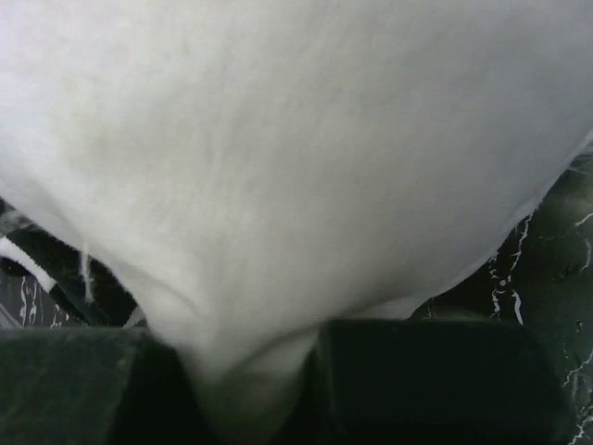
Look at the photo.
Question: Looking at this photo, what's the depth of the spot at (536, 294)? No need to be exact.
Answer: 0.18 m

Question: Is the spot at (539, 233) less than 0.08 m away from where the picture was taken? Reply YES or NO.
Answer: NO

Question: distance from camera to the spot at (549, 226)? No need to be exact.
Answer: 0.18 m

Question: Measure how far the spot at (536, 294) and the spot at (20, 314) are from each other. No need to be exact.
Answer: 0.71 m

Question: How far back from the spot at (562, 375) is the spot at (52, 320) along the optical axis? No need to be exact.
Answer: 0.34 m

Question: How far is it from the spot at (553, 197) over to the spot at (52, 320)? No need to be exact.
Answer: 0.61 m

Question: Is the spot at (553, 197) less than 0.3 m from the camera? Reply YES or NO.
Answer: YES

